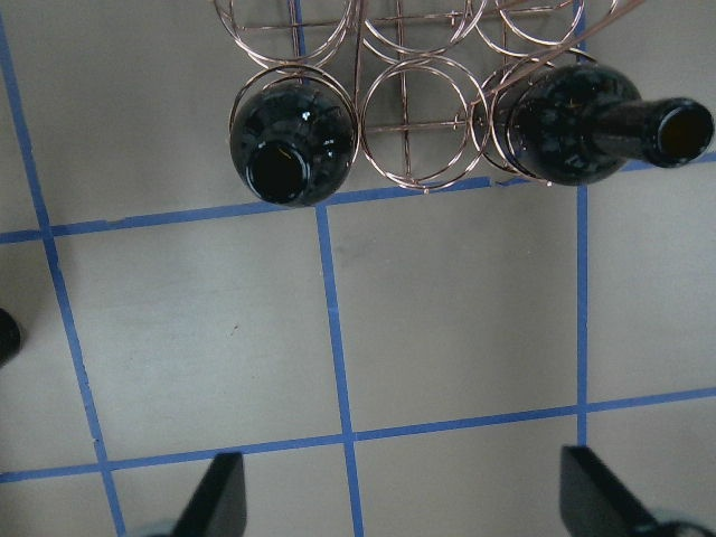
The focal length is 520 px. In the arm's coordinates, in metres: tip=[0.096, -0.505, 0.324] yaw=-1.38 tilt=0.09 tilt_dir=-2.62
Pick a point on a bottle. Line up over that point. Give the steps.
Bottle: pixel (299, 120)
Spot straight below the gripper: (363, 269)
Error right in the image ≈ -0.039 m
Error up in the image ≈ 0.115 m
Image right, in the arm's axes = (cos(yaw), sin(yaw)) = (cos(-1.38), sin(-1.38)) = (0.190, -0.982)
Image up, in the arm's axes = (-sin(yaw), cos(yaw)) = (0.982, 0.190)
Move = error right × image right + error up × image up = -0.039 × (0.190, -0.982) + 0.115 × (0.982, 0.190) = (0.106, 0.060) m
New position = tip + move = (0.096, -0.505) + (0.106, 0.060) = (0.202, -0.445) m
Length of the move = √(0.106² + 0.060²) = 0.122 m
Lined up before the move (within 0.02 m)? 0.122 ≥ 0.02, so no
